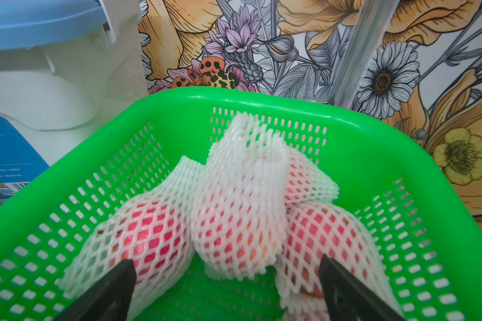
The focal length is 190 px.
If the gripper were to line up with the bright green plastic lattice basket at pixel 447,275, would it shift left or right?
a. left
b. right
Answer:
b. right
